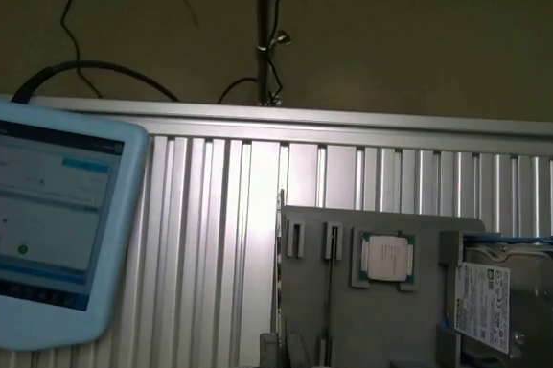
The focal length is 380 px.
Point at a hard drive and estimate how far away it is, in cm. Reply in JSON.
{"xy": [507, 309], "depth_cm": 27.6}
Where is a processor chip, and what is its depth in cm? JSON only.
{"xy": [386, 258], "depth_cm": 36.2}
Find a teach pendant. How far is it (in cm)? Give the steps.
Position in the image: (33, 228)
Opposite edges: (3, 348), (48, 110)
Size in pixels = √((48 − 3)² + (348 − 110)²) = 242 px
Actual size ≈ 22.6 cm
Distance = focal length × actual size ÷ size in pixels = 380 × 22.6 ÷ 242 = 35.5 cm
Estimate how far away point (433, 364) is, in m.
0.364
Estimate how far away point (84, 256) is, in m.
0.354
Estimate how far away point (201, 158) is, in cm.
39.5
